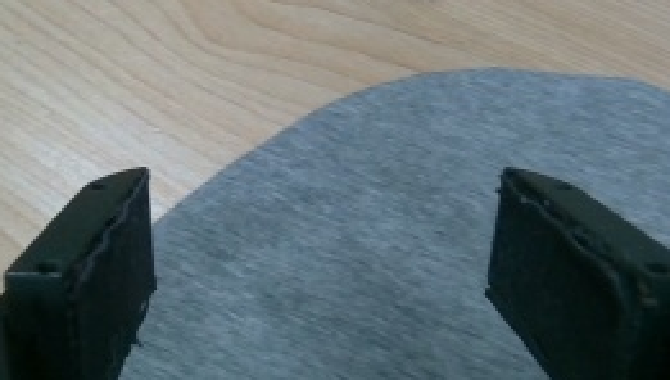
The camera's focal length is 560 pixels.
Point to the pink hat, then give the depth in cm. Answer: I don't see the pink hat anywhere in the frame.
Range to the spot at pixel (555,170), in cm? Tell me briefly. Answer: 15.7 centimetres from the camera.
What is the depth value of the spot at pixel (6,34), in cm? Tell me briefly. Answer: Roughly 16.9 centimetres.
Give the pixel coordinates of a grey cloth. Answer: (350,286)
